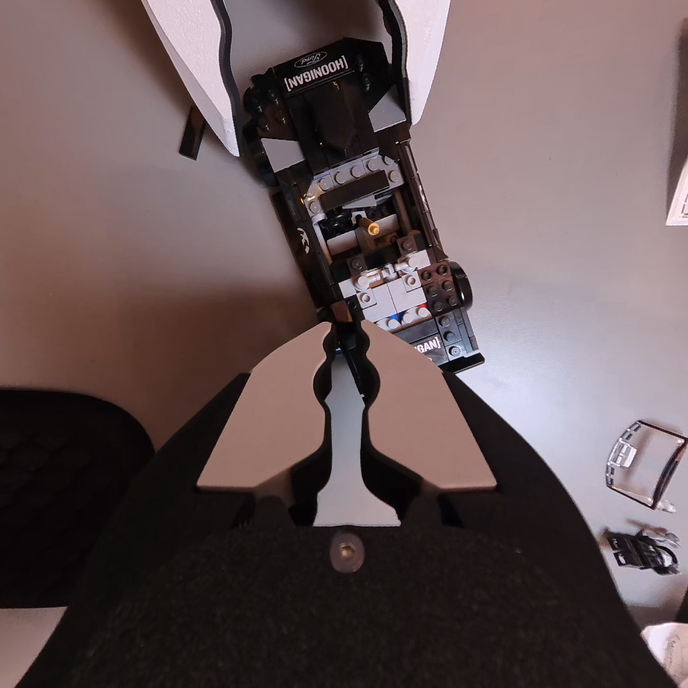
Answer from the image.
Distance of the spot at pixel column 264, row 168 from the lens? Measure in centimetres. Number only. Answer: 14.2
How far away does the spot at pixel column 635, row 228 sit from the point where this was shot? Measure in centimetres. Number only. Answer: 16.9
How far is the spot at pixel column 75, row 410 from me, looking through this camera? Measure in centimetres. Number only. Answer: 16.6
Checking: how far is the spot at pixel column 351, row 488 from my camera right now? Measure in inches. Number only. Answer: 7.5
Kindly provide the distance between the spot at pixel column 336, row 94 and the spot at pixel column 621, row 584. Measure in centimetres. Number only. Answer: 34.5
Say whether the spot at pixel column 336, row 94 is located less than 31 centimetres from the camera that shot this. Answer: yes
